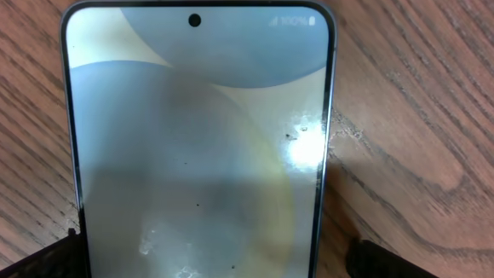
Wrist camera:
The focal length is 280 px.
As seen by the hand camera, should the hand move up or down to line up on the phone at (196, 145)?
Up
how far left or right do the fingers have to go to be in line with the phone at (196, 145)
Left by 7 mm
